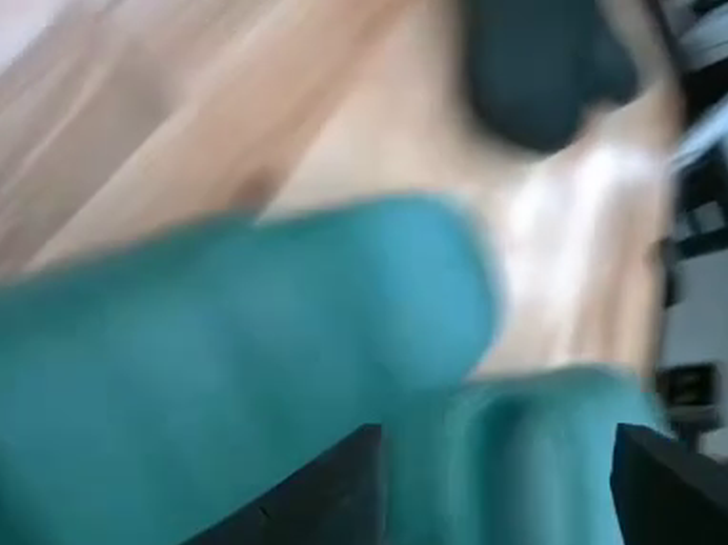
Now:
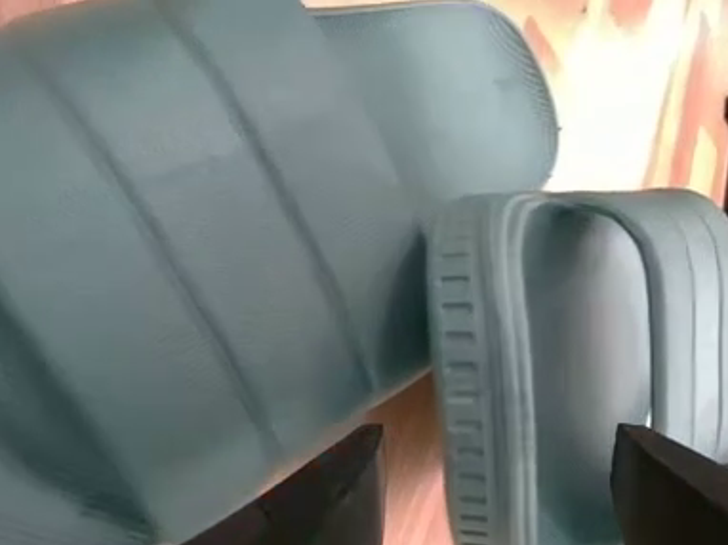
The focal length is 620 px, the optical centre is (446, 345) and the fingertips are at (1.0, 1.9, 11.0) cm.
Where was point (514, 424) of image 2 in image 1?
out of view
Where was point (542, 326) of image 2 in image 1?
[487, 504]
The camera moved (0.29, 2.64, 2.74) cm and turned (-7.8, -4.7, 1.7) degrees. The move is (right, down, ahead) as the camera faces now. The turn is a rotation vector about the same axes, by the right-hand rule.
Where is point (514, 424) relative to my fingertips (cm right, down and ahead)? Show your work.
Same point in image 1: out of view, so can't triangulate
Depth ≈ 12.2 cm
Right of the camera = (x - centre x) * depth / focal length = (514 - 446) * 12.2 / 620 = 1.3 cm
Down from the camera = (y - centre y) * depth / focal length = (424 - 345) * 12.2 / 620 = 1.6 cm
From the fingertips = (right, down, depth) - fingertips = (1.3, 1.6, 12.2) - (1.0, 1.9, 11.0) = (0.3, -0.3, 1.2) cm
Would the fingertips close on that exact spot? maybe
